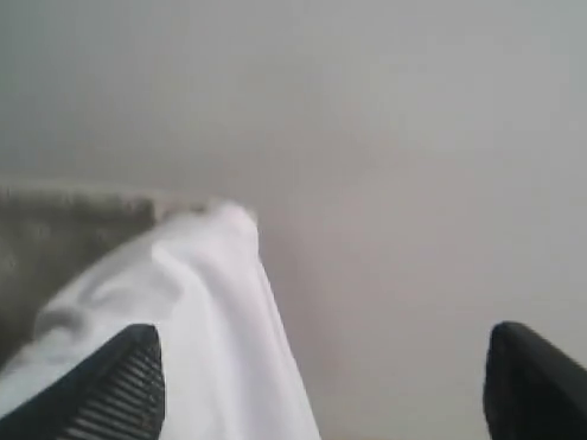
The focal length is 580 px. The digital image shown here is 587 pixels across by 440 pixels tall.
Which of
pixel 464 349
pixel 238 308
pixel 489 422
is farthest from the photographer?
pixel 464 349

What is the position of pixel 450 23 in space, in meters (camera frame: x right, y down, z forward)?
(0.121, -0.152, 0.444)

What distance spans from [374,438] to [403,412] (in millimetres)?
50

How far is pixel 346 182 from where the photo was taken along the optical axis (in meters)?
0.521

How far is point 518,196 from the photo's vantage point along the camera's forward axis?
48.8 centimetres

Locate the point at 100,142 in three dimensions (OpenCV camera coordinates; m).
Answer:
(-0.184, -0.074, 0.568)

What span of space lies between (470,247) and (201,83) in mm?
280

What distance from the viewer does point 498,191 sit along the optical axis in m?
0.491

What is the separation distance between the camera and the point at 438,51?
1.492ft

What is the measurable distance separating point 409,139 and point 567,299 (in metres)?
0.206

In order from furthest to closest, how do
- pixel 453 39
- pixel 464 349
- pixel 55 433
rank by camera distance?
pixel 464 349 → pixel 453 39 → pixel 55 433

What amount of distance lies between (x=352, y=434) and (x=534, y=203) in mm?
327

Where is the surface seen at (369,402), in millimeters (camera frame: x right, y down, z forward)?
(82, 196, 634)

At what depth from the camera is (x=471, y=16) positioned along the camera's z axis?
17.24 inches

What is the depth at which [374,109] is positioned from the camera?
486mm

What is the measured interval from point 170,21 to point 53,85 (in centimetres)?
13.4

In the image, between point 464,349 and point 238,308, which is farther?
point 464,349

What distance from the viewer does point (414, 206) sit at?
0.516 m

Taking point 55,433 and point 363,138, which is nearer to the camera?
point 55,433

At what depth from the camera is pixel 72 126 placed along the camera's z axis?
0.566m

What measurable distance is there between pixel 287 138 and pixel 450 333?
0.249 m

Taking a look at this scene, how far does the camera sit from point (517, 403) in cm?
10.2

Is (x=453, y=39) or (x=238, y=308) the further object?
(x=453, y=39)
